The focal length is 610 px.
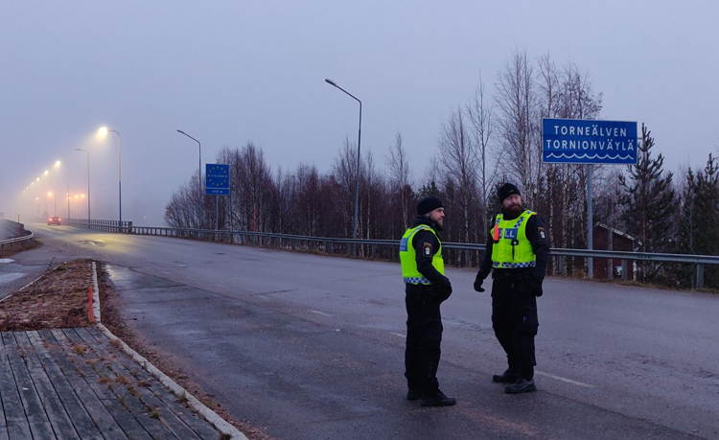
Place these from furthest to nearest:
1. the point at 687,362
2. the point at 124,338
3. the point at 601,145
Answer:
the point at 601,145, the point at 124,338, the point at 687,362

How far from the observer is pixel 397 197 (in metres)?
67.1

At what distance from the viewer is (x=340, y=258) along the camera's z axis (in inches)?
1067

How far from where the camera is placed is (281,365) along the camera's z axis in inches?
288

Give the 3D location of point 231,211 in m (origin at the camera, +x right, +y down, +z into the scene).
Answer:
(-15.81, -1.07, 75.19)

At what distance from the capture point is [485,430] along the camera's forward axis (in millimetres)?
4848

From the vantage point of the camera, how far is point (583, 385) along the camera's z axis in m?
6.07

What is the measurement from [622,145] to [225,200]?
64337mm

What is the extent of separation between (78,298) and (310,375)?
7592 mm

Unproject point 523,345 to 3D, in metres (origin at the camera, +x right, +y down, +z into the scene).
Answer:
(1.58, 1.20, 5.84)

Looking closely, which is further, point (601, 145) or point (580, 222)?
point (580, 222)

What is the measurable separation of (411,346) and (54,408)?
316cm

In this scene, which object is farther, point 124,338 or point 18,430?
point 124,338

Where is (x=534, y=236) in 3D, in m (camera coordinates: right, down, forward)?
(1.66, 0.15, 5.77)

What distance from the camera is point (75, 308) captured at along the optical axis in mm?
10945

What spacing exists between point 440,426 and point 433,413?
1.14 ft

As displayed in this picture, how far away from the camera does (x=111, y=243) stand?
116 feet

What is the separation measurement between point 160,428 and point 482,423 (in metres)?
2.59

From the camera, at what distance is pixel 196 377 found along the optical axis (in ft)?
22.4

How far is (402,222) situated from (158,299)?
2055 inches

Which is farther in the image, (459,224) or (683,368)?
(459,224)

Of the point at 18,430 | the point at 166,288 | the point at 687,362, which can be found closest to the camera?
the point at 18,430

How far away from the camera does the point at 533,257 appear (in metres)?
5.84
